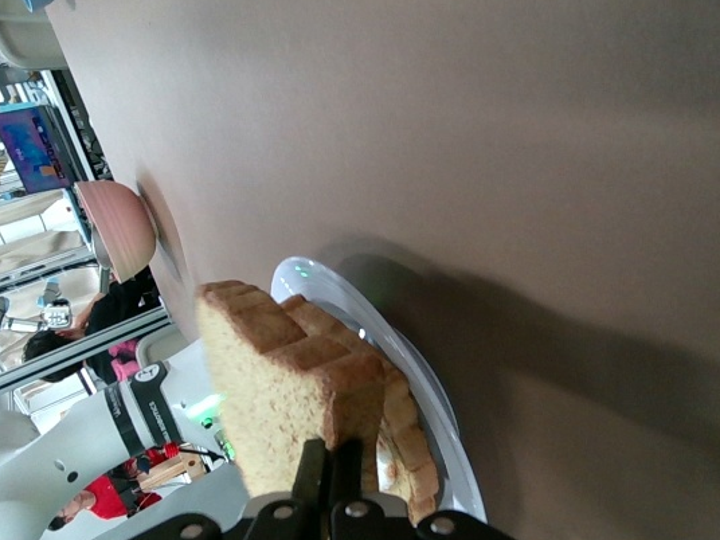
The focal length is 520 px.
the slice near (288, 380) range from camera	17 cm
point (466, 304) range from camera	24 cm
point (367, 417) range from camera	16 cm
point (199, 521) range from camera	11 cm
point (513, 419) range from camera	24 cm
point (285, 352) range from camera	18 cm
